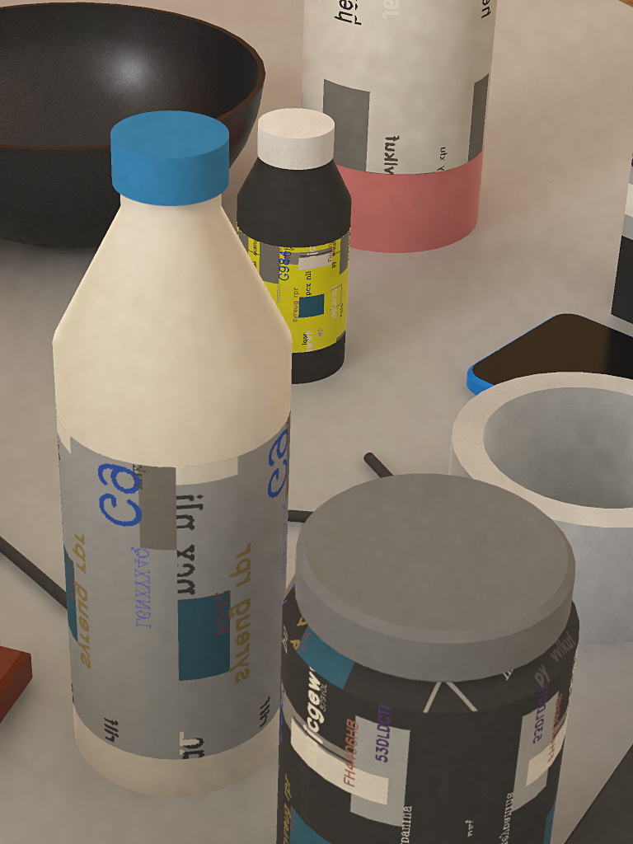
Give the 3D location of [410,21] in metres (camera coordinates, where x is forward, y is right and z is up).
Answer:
(0.772, 0.041, 0.174)

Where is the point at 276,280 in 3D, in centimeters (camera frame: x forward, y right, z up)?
(70.5, -1.6, 5.6)

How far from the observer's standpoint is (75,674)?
1.727ft

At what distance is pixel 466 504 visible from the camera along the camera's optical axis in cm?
43.7

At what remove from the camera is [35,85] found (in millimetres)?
901

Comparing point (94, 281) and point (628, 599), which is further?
point (628, 599)

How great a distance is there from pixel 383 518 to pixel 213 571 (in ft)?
0.238

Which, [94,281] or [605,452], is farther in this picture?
[605,452]

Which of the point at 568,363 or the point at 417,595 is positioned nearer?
the point at 417,595

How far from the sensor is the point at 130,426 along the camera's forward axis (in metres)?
0.459

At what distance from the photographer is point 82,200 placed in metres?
0.764

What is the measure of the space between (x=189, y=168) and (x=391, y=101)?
368 millimetres

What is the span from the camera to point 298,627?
423 mm

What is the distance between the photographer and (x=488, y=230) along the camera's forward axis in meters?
0.856

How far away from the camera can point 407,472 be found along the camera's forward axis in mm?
677

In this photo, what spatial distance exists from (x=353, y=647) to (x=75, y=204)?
0.405 m

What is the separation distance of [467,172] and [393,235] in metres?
0.045
